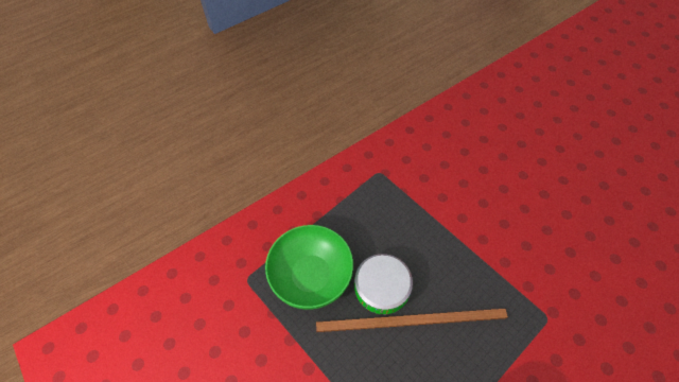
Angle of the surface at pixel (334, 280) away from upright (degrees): 63
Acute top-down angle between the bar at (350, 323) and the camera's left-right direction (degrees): 4
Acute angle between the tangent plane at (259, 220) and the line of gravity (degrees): 90
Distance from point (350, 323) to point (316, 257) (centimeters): 11.7
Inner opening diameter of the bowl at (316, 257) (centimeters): 12.6
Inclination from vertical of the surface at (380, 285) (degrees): 90
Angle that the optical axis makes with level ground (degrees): 59
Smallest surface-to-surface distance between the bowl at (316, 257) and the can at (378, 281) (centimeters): 0.6
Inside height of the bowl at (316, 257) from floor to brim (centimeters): 3.8
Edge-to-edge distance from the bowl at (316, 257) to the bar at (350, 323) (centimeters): 2.3
